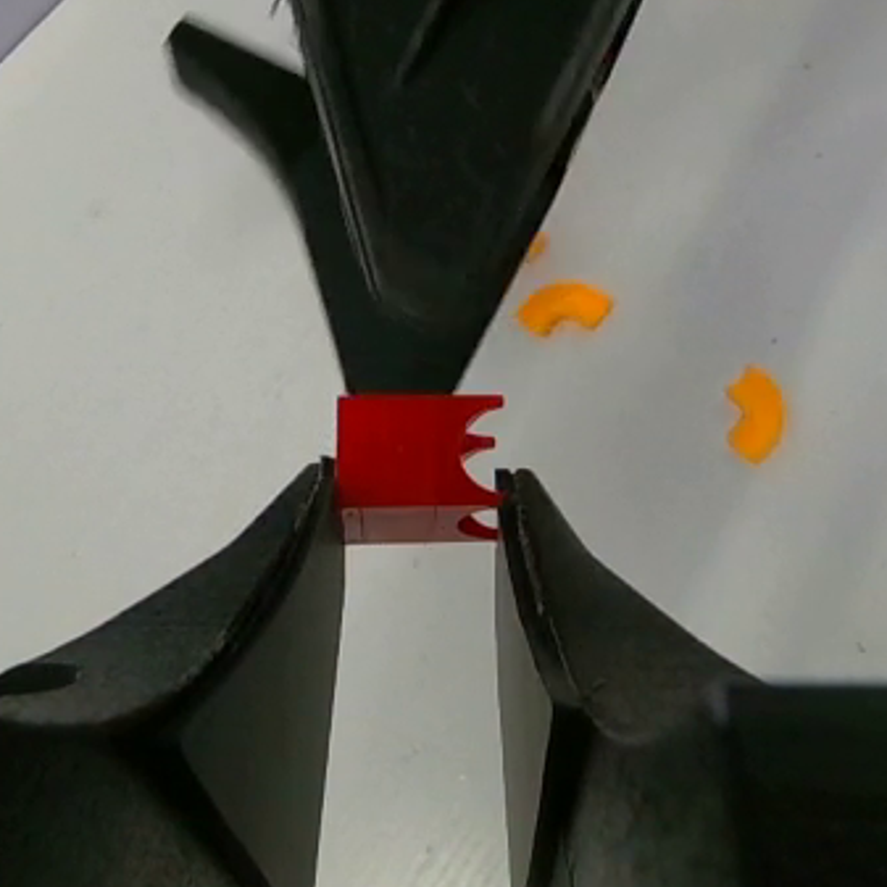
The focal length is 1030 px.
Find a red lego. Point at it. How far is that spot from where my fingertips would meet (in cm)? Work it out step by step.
Where the fingertips would meet: pixel (421, 487), depth ≈ 14.9 cm
Red lego: pixel (404, 443), depth ≈ 13.8 cm
Forward = object depth - fingertip depth = 13.8 - 14.9 = -1.1 cm
Right of the fingertips ≈ -0.2 cm
Down from the fingertips ≈ -0.7 cm
Total distance = √(forward² + right² + down²) = √((-1.1)² + (-0.2)² + (-0.7)²) = 1.3 cm
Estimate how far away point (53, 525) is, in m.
0.48
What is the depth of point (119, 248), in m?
0.55
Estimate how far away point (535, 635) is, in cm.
8.7
